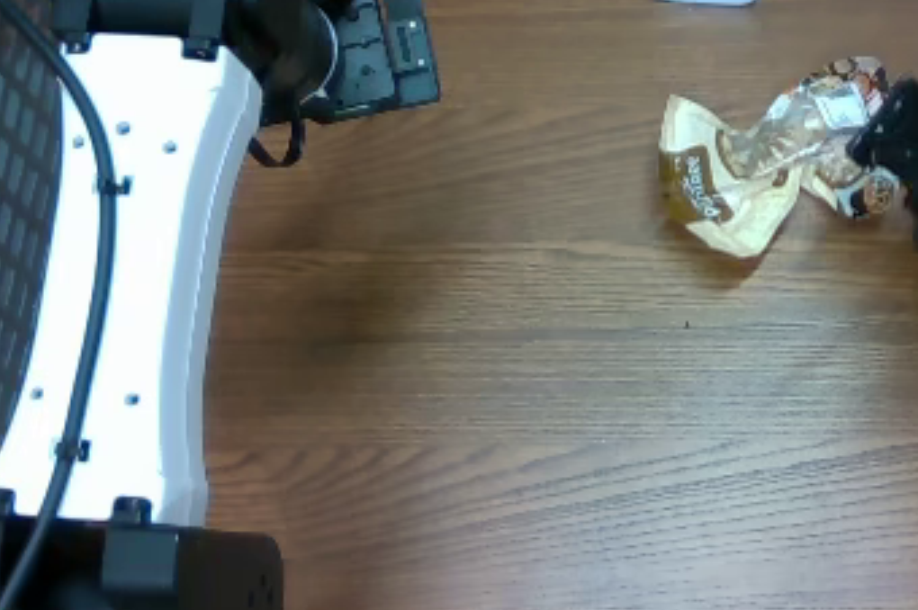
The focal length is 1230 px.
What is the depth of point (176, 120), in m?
0.451
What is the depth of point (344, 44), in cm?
64.9
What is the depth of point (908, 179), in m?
0.802
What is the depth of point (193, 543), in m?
0.420
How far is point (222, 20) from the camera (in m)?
0.457
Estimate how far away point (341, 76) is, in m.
0.648
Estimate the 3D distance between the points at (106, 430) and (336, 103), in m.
0.267
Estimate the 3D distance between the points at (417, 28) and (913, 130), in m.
0.333
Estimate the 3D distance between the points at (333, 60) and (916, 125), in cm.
38.4
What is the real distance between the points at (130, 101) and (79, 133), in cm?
2.2
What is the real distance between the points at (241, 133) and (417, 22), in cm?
20.4
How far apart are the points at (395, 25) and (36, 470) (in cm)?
33.0
